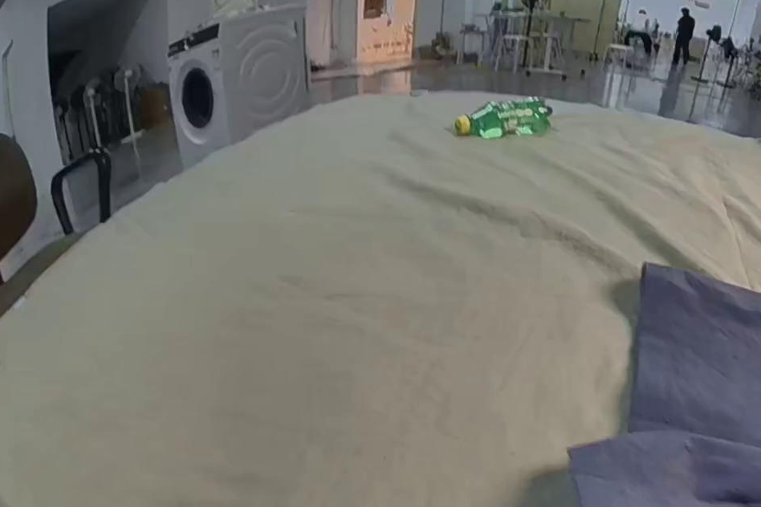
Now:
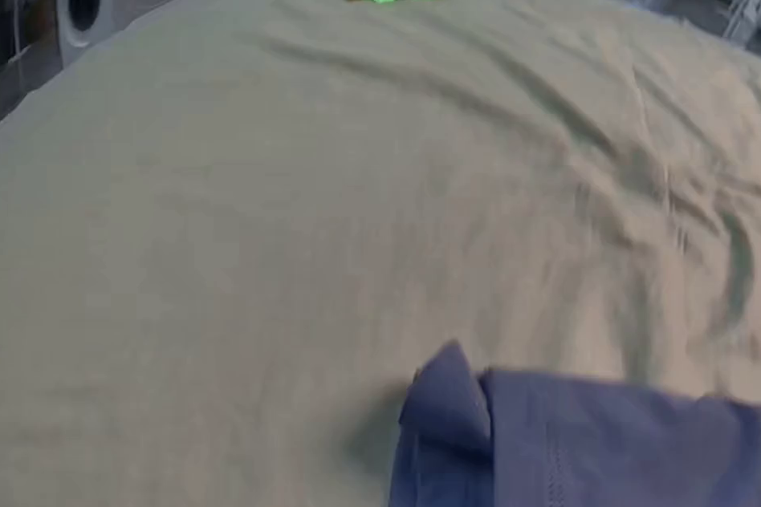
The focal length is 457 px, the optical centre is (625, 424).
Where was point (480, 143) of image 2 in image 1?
[598, 287]
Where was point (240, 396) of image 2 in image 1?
[400, 505]
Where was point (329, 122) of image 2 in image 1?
[461, 262]
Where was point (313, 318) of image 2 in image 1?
[465, 444]
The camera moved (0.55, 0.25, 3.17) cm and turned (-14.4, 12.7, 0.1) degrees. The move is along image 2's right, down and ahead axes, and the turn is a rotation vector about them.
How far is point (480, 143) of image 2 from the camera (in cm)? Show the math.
Same point in image 1: (598, 287)
Lens distortion: too large to triangulate
Depth ≈ 25.2 cm
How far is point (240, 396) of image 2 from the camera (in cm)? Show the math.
Same point in image 1: (400, 505)
Lens distortion: too large to triangulate
Depth ≈ 13.5 cm
